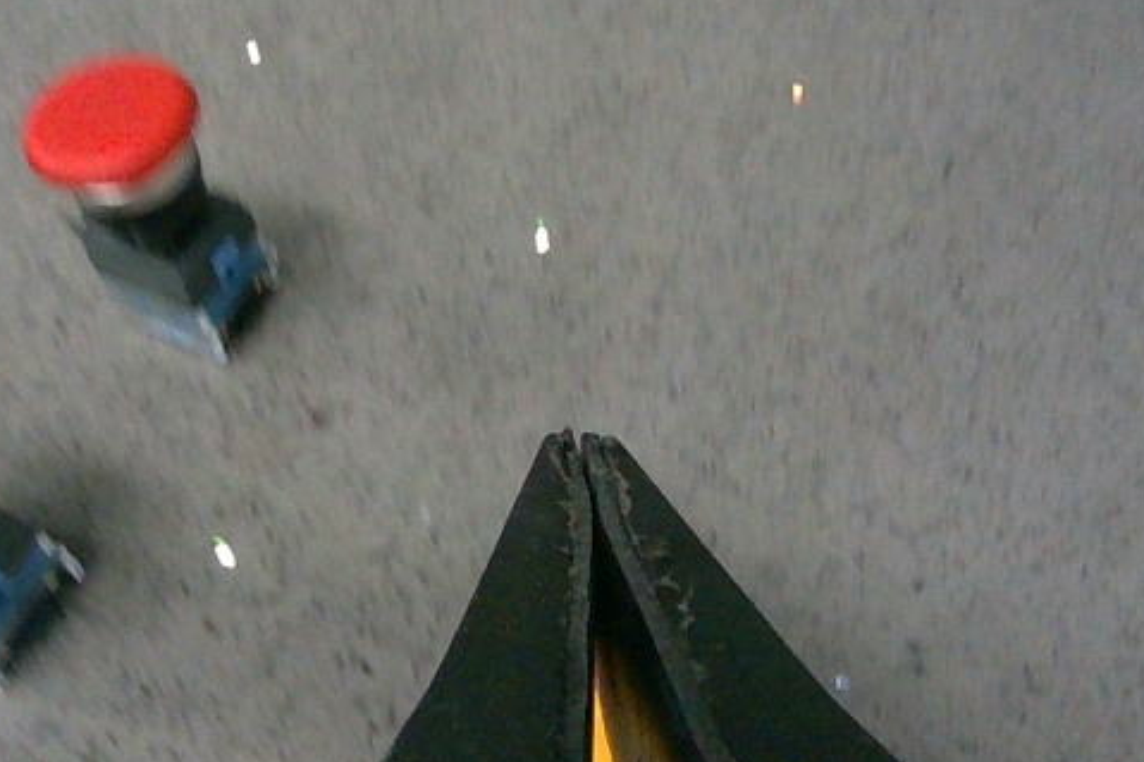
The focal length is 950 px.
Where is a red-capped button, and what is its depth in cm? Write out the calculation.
Position in the image: (115, 118)
Opposite edges: (23, 128), (197, 112)
Apparent span = sqrt((197 - 23)^2 + (128 - 112)^2) = 175 px
Real span ≈ 3.7 cm
Distance from the camera = focal length * real span / apparent span = 950 * 3.7 / 175 = 20.1 cm
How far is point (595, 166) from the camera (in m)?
0.292
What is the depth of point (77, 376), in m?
0.256
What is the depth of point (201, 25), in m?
0.342
